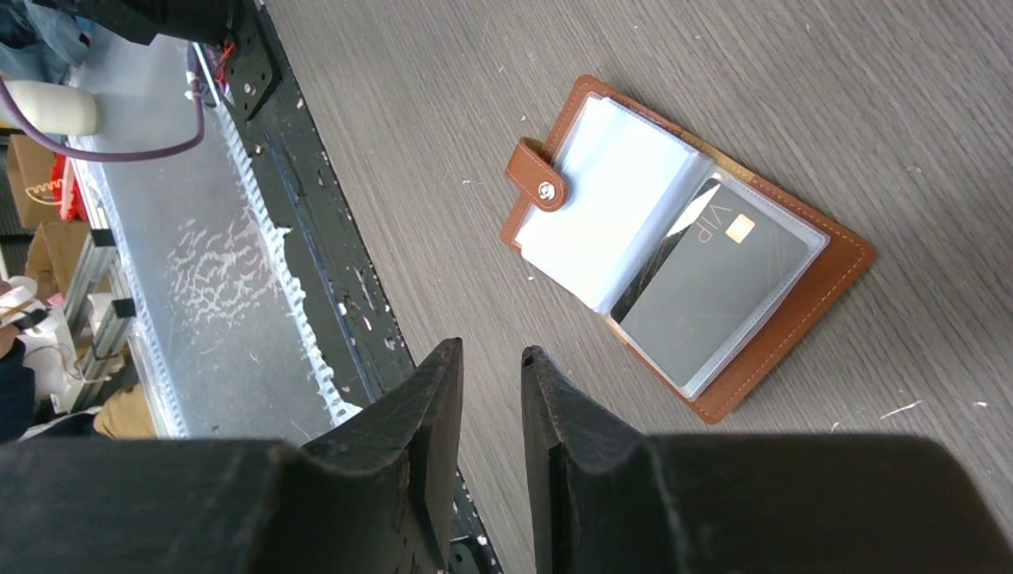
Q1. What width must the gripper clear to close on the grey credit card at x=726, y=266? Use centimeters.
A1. 5.7 cm

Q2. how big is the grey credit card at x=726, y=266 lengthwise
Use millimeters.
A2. 90 mm

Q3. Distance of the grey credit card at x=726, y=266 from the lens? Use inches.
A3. 9.1 in

